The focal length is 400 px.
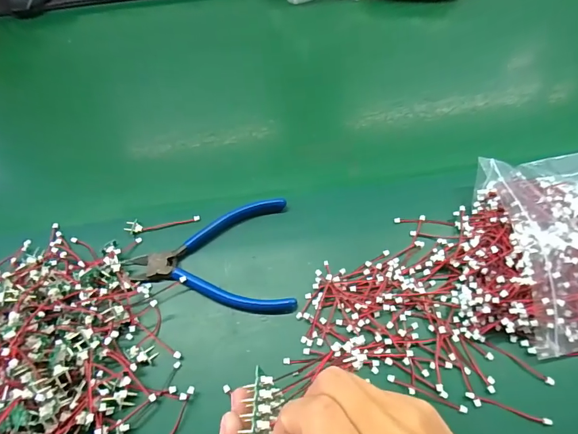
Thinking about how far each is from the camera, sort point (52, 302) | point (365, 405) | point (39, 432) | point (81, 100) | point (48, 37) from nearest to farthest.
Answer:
point (365, 405)
point (39, 432)
point (52, 302)
point (48, 37)
point (81, 100)

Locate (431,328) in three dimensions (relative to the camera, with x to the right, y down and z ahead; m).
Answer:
(0.112, 0.088, 0.310)

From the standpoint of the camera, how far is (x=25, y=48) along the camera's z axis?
66.6cm

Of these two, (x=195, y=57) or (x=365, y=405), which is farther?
(x=195, y=57)

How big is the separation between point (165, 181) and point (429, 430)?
2.952 feet

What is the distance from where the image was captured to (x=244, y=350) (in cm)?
31.6

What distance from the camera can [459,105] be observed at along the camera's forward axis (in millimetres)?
443

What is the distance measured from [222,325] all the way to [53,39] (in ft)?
2.048

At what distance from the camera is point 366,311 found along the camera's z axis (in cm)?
31.5

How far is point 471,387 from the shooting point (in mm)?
287

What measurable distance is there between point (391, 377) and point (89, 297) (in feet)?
0.818

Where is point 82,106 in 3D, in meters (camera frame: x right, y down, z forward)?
(-0.416, -0.222, 0.813)

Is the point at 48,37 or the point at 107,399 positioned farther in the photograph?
the point at 48,37

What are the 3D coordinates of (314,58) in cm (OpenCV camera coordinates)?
(5.4, -33.4, 84.1)

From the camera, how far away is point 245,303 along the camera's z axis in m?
0.324

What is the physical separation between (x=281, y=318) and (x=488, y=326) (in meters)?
0.159

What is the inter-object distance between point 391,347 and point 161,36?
2.349 ft

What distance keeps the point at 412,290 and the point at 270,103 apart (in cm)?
72.9

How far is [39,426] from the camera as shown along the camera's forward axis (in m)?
0.275

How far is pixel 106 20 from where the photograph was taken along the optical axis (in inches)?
27.18

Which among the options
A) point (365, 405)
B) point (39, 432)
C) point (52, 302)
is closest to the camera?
point (365, 405)

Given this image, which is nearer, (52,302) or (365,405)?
(365,405)

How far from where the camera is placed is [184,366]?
31.3 cm
